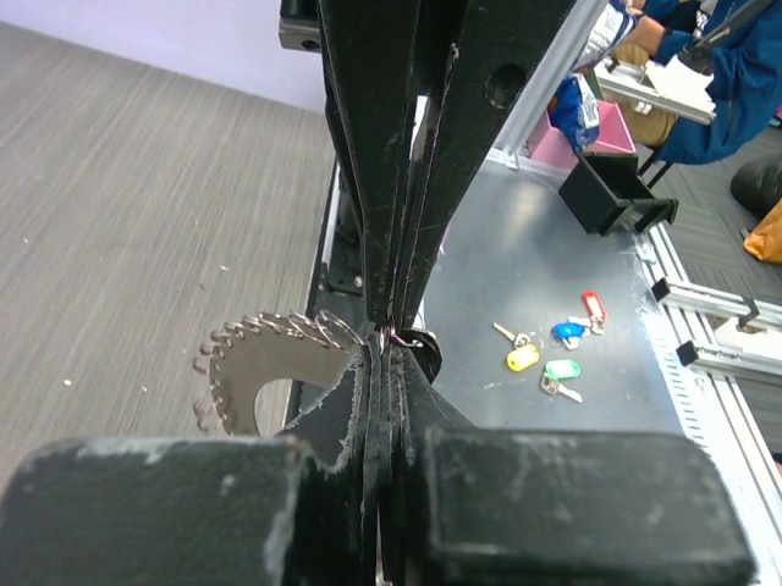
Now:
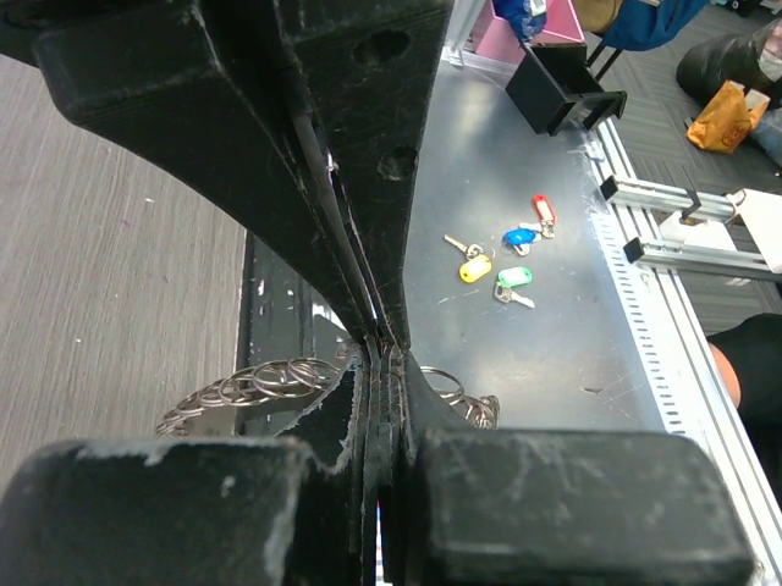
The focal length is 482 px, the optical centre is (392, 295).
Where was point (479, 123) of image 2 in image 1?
[532, 221]
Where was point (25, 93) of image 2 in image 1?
[136, 170]
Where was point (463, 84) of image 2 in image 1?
[518, 185]
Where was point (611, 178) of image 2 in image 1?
[663, 280]
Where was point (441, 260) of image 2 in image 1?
[489, 346]
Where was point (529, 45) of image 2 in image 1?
[582, 154]
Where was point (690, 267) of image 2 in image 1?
[749, 376]
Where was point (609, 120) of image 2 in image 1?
[660, 225]
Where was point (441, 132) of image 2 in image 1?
[495, 226]
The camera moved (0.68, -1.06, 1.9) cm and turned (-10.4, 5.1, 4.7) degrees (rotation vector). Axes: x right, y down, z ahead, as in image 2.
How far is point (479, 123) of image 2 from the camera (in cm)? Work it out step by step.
Same point in image 1: (532, 221)
Lens distortion: small
Corrected for the turn = (532, 221) rotated by (10.4, -5.1, -4.7) degrees = (482, 121)
Shift in x = 482 − 479 = 3 px, too small to triangulate
Estimated depth ≈ 70.9 cm
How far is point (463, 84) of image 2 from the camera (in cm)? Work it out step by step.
Same point in image 1: (518, 185)
Lens distortion: small
Corrected for the turn = (518, 185) rotated by (10.4, -5.1, -4.7) degrees = (466, 82)
Shift in x = 466 − 463 = 3 px, too small to triangulate
Estimated depth ≈ 74.7 cm
